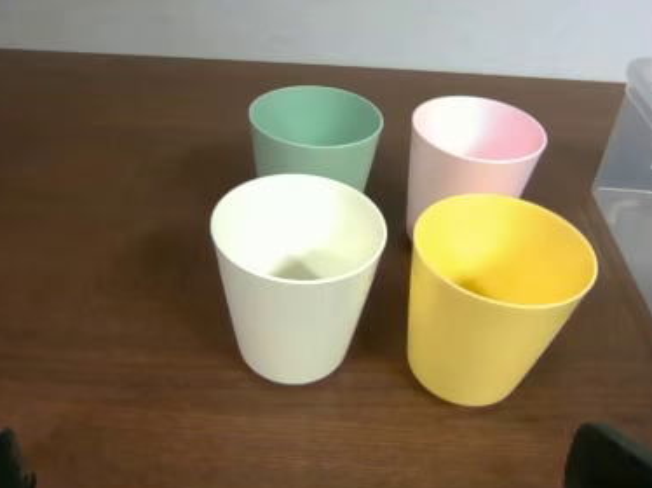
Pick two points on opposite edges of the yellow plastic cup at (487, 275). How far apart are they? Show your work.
True size ≈ 10.2 cm
Edges: (415, 376), (538, 206)
Apparent size = sqrt((538 - 415)^2 + (376 - 206)^2) = 210 px
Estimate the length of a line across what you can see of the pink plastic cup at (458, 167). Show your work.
True size ≈ 6.9 cm
Edges: (411, 165), (532, 171)
Apparent size = sqrt((532 - 411)^2 + (171 - 165)^2) = 121 px
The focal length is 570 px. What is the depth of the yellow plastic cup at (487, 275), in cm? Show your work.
Depth = focal length * true size / apparent size = 570 * 10.2 / 210 = 27.7 cm
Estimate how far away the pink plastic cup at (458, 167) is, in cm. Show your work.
Depth = focal length * true size / apparent size = 570 * 6.9 / 121 = 32.5 cm
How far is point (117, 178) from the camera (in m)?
0.425
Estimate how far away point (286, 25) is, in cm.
57.7
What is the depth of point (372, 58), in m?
0.592
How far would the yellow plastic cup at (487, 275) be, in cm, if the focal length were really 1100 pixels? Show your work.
Depth = focal length * true size / apparent size = 1100 * 10.2 / 210 = 53.4 cm
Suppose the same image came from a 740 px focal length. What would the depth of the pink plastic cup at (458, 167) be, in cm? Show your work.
Depth = focal length * true size / apparent size = 740 * 6.9 / 121 = 42.2 cm
